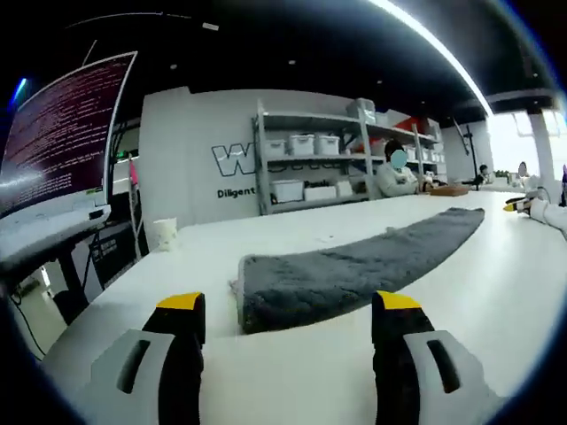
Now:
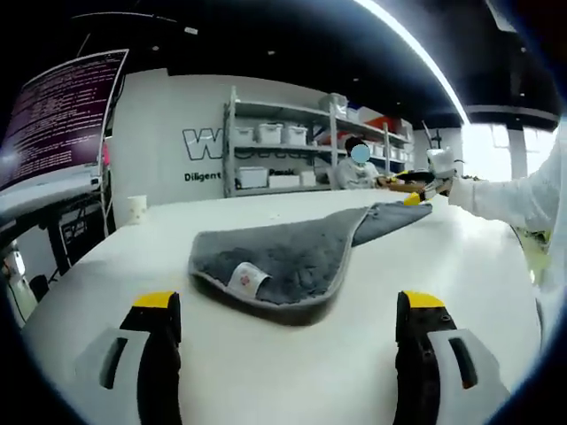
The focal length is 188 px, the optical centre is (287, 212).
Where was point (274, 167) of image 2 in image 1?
[308, 179]
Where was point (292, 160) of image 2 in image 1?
[326, 171]
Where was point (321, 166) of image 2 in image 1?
[355, 175]
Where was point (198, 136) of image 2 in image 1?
[228, 152]
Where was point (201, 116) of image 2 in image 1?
[229, 131]
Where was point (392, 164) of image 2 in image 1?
[425, 166]
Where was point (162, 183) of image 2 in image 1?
[195, 201]
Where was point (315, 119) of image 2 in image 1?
[345, 126]
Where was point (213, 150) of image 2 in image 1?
[245, 166]
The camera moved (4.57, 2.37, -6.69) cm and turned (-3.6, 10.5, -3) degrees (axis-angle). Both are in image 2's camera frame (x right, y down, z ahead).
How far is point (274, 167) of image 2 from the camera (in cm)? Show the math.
In image 1: (308, 179)
Lens distortion: small
With the camera's turn undone = (308, 179) rotated by (3.6, -10.5, 3) degrees = (276, 167)
Disparity in x = 276 - 274 = 2 px, too small to triangulate
Depth by eye: about 293.9 cm
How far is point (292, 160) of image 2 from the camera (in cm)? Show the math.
In image 1: (326, 171)
Lens distortion: small
With the camera's turn undone = (326, 171) rotated by (3.6, -10.5, 3) degrees = (294, 161)
Disparity in x = 294 - 292 = 2 px, too small to triangulate
Depth by eye: about 307.2 cm
